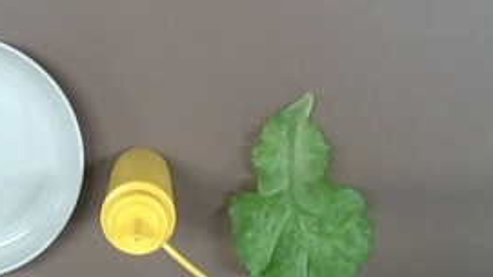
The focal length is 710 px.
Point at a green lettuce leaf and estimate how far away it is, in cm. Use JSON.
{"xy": [302, 230], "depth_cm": 58.2}
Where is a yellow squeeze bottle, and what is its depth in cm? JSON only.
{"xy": [137, 219], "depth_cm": 43.6}
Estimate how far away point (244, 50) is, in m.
0.57
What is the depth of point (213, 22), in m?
0.57
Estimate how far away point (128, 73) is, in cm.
57.5
